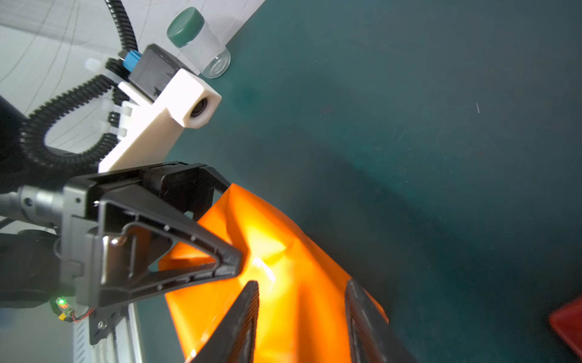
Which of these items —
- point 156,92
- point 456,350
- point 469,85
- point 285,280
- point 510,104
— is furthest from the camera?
point 469,85

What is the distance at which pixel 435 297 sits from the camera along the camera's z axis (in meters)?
0.185

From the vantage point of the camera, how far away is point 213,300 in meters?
0.127

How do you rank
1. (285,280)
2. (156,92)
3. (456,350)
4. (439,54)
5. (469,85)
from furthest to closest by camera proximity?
(439,54), (469,85), (456,350), (156,92), (285,280)

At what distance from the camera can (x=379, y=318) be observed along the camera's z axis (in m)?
0.066

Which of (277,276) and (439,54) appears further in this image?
(439,54)

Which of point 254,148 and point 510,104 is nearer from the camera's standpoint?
point 510,104

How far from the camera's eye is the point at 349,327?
0.270 feet

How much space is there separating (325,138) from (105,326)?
43.8 centimetres

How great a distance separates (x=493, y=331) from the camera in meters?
0.163

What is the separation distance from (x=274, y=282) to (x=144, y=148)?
5.03 inches

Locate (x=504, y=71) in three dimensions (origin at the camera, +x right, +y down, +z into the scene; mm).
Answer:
(239, -113, 237)

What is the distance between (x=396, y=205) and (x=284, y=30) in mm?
441

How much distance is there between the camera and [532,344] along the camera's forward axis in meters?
0.153

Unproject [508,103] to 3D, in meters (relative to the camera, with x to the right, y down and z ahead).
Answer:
(0.229, -0.074, 0.222)

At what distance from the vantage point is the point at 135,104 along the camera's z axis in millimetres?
143

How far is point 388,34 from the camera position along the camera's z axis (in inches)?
13.07

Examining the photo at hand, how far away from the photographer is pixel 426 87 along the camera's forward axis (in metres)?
0.269

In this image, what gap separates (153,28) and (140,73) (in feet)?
1.594

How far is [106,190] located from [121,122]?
5.2 cm

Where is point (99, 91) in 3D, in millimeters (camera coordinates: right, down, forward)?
(-140, -54, 141)

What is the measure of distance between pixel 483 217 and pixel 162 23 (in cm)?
68.6
